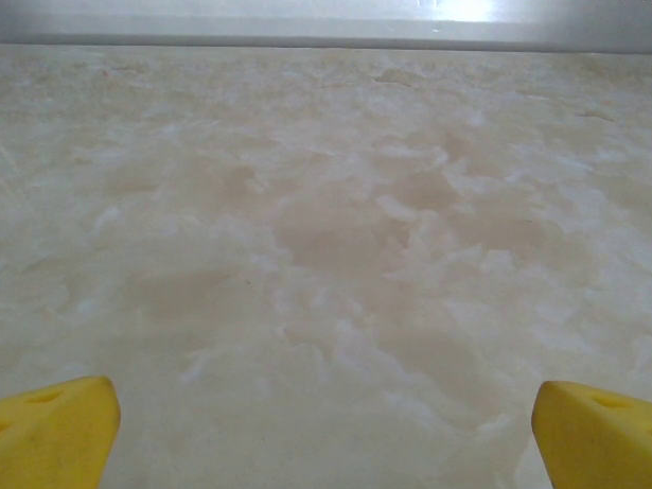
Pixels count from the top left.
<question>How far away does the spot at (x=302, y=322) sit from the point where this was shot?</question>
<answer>roughly 18.4 cm</answer>
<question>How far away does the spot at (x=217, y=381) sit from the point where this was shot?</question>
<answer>roughly 16.3 cm</answer>
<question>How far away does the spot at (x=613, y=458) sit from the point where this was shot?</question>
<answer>roughly 7.1 cm</answer>
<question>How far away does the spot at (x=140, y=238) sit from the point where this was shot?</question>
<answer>roughly 21.2 cm</answer>
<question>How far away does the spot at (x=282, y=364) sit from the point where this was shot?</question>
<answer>roughly 17.0 cm</answer>
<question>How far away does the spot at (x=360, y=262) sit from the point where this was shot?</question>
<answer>roughly 20.9 cm</answer>
